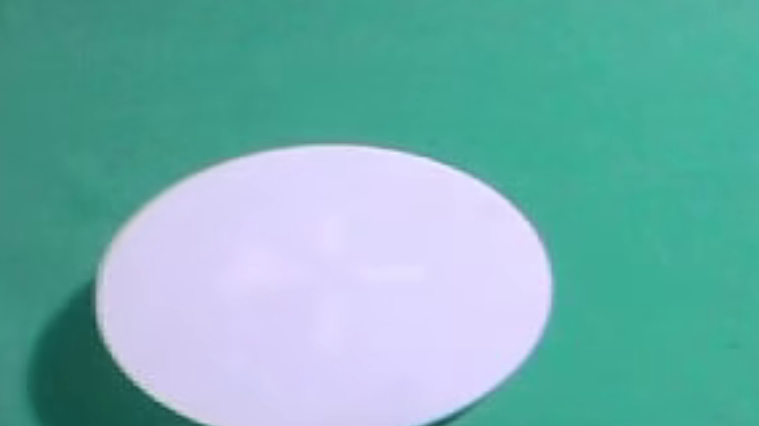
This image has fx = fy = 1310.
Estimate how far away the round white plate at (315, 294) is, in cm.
34.5
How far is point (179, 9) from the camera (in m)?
0.51
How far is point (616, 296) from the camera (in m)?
0.35
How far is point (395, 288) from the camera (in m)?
0.35
